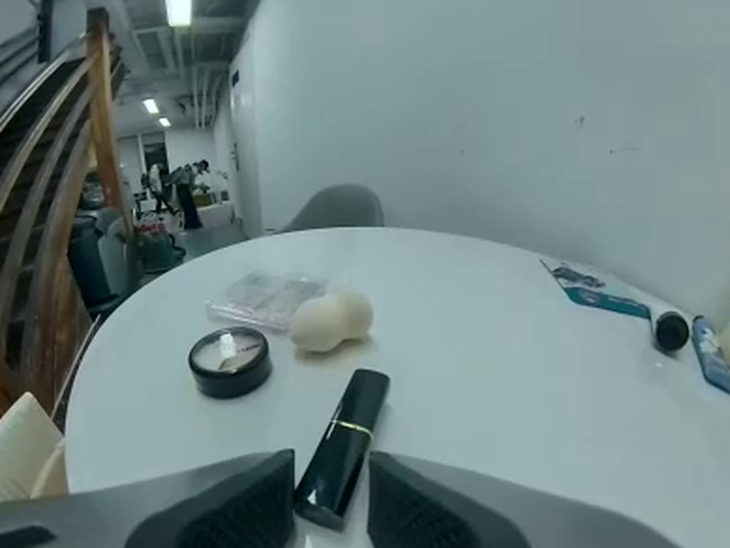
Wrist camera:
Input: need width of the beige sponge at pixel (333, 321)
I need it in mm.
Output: 34 millimeters
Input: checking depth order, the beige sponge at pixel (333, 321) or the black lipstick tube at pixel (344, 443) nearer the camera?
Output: the black lipstick tube
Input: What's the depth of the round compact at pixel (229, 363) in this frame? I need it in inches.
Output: 6.2 inches
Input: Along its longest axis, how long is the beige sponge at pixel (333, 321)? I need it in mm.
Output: 56 millimeters
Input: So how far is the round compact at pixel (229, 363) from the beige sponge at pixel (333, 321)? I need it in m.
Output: 0.067 meters
